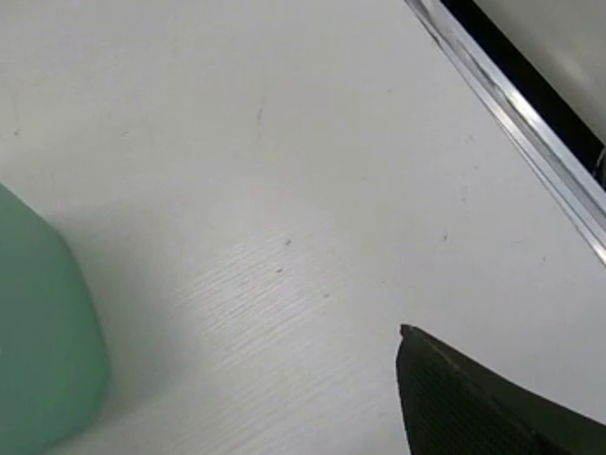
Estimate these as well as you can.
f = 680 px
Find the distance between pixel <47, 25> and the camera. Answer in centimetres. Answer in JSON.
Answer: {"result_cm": 58.3}
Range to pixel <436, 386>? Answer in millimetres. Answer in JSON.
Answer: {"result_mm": 125}
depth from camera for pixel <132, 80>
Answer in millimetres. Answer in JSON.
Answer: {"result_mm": 557}
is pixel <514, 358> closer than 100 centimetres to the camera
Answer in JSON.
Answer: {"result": true}
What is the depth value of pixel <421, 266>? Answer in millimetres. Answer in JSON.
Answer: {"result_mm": 490}
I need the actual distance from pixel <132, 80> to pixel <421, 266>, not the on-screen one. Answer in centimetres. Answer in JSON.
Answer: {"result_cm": 27.6}
